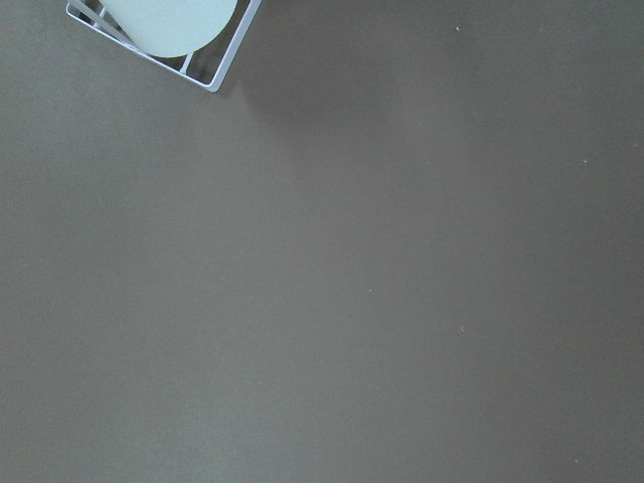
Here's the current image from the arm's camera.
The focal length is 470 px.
(1) 100 millimeters — is point (397, 163) closer than that to the camera? True or false?
Solution: False
(2) Tell me the distance between point (397, 163) and point (128, 92). (in mm) Leave out the unit.
Solution: 219
(3) Compute the norm of the vector from point (55, 155) to point (421, 397). (in mm) Leave out the unit.
Solution: 347
(4) dist point (475, 397) to point (56, 293)? (in mm) Leave out the unit.
Solution: 342
(5) depth of point (56, 293)
(in mm) Leave out the unit.
Solution: 382
(6) Report the depth value at point (421, 397). (in mm) Leave out the unit.
Solution: 357
(7) From the camera, how far is point (55, 155)? (in mm) Leave out the unit.
Solution: 377
(8) Work out how far point (475, 397) is from the camera's viewpoint. (in mm) Leave out the unit.
Solution: 354
